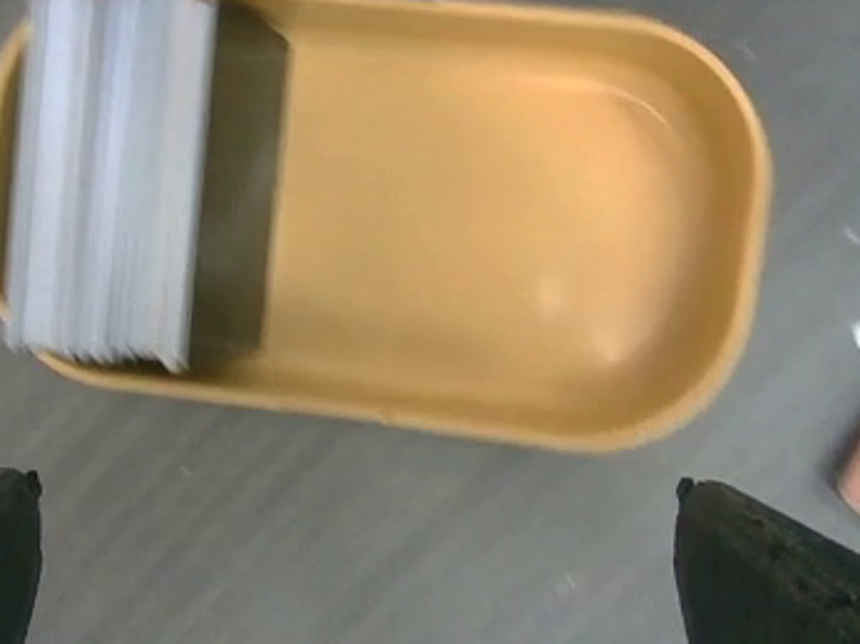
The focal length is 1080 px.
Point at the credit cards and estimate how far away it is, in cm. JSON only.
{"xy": [110, 175], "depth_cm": 25.2}
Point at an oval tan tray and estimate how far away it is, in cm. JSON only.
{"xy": [724, 150], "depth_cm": 26.5}
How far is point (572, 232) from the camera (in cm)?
29.3
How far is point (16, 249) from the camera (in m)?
0.254
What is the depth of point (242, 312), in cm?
30.4
